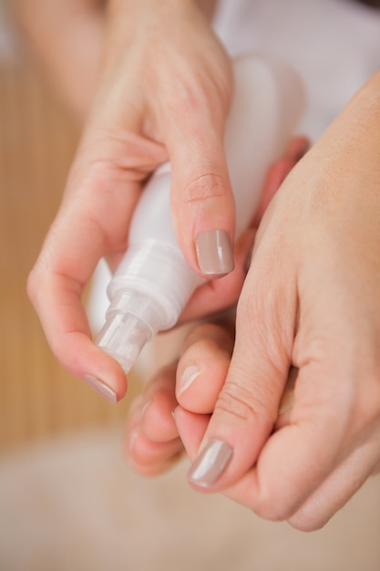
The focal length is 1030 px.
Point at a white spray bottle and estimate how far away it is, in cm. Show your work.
Location: (151, 225)
Endpoints: (107, 351), (288, 67)
Size in the image = √((288 - 107)² + (351 - 67)²) = 337 px
Real size ≈ 11.6 cm
Depth = focal length × real size / size in the image = 1030 × 11.6 / 337 = 35.5 cm
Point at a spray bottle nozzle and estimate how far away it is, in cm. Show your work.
Location: (128, 327)
Endpoints: (116, 359), (143, 295)
Size in the image = √((143 - 116)² + (359 - 295)²) = 69 px
Real size ≈ 2.2 cm
Depth = focal length × real size / size in the image = 1030 × 2.2 / 69 = 32.8 cm
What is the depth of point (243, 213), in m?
0.379
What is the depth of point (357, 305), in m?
0.291
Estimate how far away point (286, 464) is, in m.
0.286
